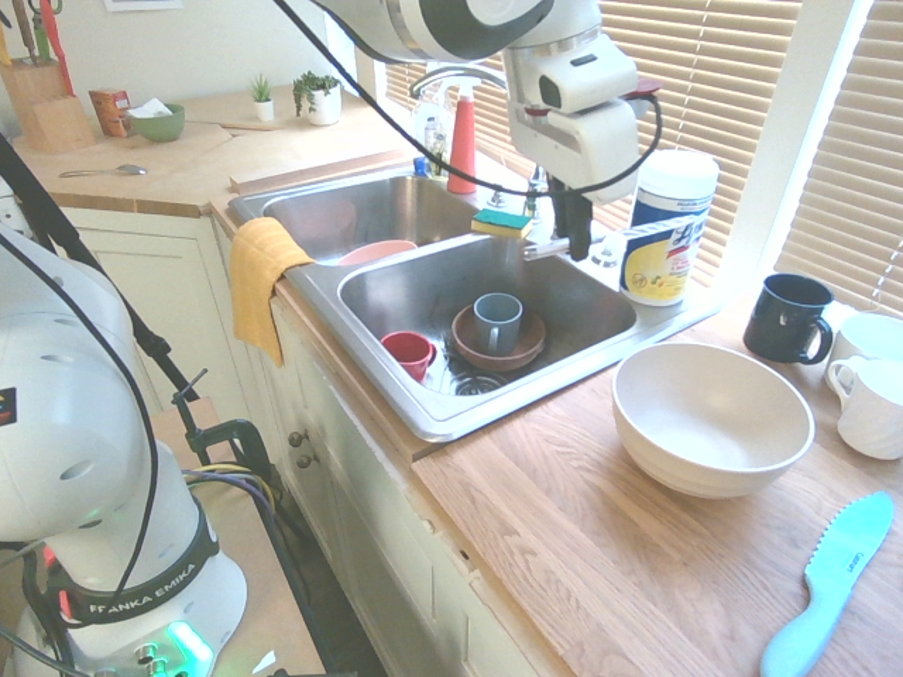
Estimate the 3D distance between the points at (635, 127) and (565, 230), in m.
0.16
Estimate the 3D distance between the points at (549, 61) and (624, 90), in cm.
6.5
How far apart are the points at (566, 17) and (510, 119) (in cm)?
16.2
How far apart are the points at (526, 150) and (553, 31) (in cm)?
14.9
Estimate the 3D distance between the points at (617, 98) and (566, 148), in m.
0.07
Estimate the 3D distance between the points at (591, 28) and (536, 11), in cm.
7.4
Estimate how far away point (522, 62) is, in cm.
46.3
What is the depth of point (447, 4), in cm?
37.4
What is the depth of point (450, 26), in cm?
38.3
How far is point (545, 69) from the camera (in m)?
0.45
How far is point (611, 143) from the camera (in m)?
0.44
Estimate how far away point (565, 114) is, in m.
0.45
